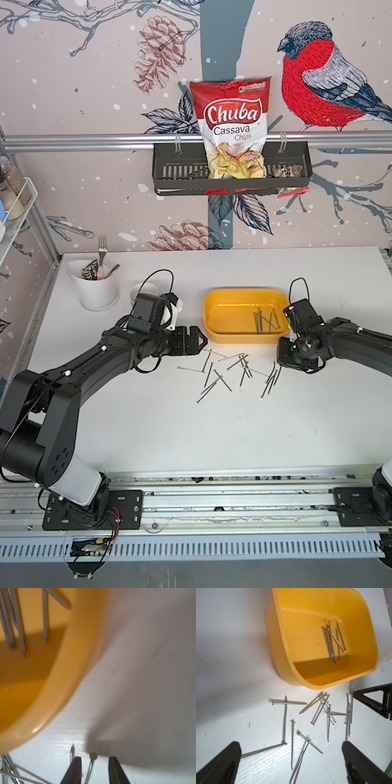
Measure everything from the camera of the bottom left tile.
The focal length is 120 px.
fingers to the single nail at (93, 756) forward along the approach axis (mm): 8
